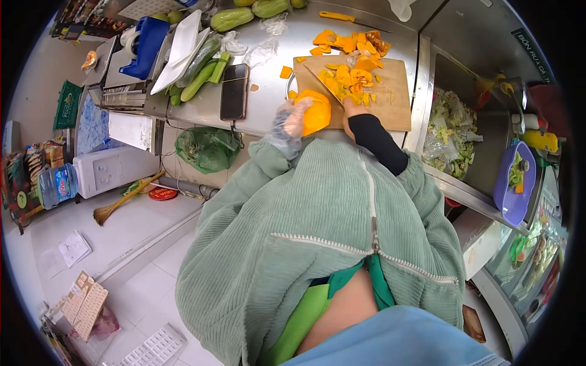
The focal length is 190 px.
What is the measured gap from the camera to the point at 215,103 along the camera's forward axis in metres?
0.48

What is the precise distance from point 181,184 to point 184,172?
0.12m

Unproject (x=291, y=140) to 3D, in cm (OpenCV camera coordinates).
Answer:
(0.8, -8.6, 36.0)

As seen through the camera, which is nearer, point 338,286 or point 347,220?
point 338,286

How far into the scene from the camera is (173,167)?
5.352 feet

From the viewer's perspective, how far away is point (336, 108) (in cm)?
41.6

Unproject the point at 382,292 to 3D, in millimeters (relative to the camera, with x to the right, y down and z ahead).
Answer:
(96, 109, 148)

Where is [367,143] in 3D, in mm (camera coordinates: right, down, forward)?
(162, -84, 351)

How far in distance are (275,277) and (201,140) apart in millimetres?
1367

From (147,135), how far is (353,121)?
0.66m

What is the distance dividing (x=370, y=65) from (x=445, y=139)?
1.721ft

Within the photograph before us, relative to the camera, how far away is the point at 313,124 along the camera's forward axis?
37.4cm

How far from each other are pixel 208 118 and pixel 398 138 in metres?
0.54

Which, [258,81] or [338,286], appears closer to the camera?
[338,286]

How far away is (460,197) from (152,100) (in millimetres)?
1058

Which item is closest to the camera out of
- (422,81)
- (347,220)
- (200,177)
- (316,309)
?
(316,309)

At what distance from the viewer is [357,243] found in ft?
0.59

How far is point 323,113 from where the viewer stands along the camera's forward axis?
377mm

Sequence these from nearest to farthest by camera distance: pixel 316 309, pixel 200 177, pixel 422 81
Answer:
pixel 316 309
pixel 422 81
pixel 200 177

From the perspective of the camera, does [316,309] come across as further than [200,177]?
No

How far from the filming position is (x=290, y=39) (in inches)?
15.96

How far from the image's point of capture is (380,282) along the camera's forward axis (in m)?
0.15

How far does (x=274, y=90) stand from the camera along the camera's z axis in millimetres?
451
